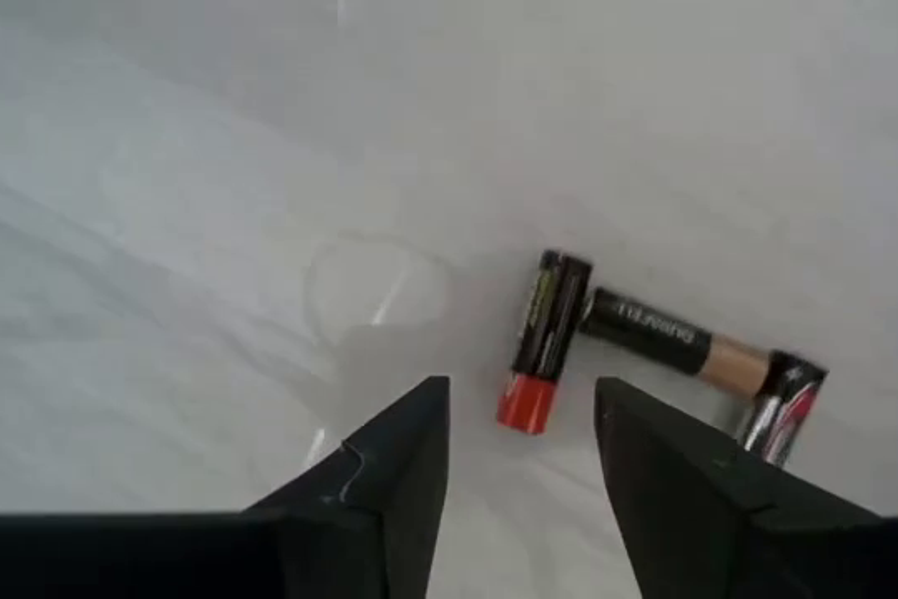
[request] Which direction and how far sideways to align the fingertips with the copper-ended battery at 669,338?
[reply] 40mm right, roughly.
